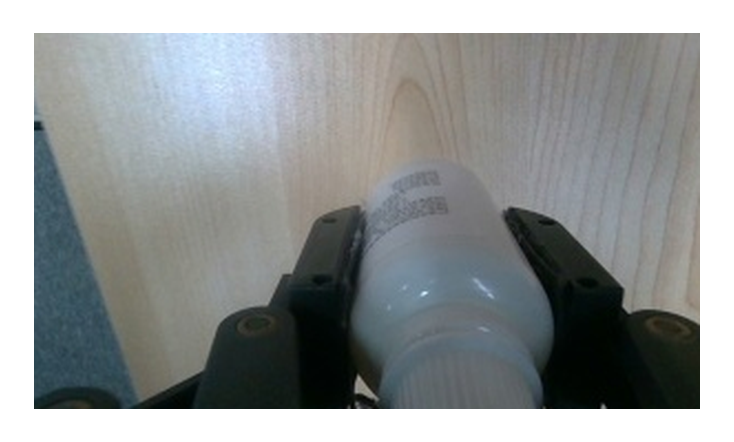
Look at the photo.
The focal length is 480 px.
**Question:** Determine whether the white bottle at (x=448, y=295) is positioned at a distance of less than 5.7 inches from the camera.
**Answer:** Yes.

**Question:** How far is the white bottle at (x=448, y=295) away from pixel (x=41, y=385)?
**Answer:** 44.6 inches.

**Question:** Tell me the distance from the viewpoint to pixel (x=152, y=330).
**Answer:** 8.0 inches.

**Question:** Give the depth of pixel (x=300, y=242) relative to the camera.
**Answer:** 7.4 inches.

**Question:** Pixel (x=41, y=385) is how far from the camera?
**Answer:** 37.4 inches.

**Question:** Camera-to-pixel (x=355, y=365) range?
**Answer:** 3.1 inches.

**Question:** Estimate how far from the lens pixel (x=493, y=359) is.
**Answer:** 2.5 inches.

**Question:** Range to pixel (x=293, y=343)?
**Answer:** 2.7 inches.

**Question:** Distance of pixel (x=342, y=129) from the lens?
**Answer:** 6.7 inches.

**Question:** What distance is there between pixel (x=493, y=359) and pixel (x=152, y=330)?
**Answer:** 7.0 inches.

